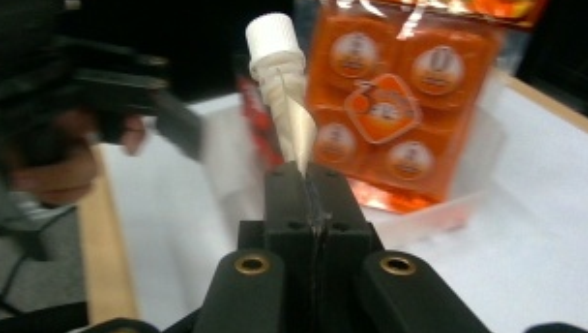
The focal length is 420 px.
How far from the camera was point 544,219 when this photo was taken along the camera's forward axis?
39.4 centimetres

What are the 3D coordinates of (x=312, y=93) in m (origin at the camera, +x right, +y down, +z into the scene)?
(0.016, -0.065, 0.385)

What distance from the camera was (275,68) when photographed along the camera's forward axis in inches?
4.82

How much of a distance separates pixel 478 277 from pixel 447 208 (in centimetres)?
6.2

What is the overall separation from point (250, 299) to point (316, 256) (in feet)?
0.069

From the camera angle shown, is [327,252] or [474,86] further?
[474,86]

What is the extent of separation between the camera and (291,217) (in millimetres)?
82

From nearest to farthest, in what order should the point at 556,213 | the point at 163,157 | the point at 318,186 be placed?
the point at 318,186 → the point at 556,213 → the point at 163,157

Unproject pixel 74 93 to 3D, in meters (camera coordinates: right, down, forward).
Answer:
(-0.116, -0.038, 0.213)

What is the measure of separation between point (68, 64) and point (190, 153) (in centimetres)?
8.1

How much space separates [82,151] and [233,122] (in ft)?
0.536

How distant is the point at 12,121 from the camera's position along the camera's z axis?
0.197 m

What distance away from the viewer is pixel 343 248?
7.9 centimetres

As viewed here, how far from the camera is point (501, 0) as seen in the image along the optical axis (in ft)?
1.076

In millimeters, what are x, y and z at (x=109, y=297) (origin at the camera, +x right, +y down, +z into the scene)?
(-161, 114, 350)

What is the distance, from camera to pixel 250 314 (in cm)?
5.9

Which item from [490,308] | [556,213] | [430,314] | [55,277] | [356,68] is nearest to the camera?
[430,314]

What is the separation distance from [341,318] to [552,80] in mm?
1624

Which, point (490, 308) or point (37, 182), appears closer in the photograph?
point (37, 182)

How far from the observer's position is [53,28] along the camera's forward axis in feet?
0.694

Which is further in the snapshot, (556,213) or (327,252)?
(556,213)

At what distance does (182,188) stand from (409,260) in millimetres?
381

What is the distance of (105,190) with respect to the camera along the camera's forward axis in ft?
1.469
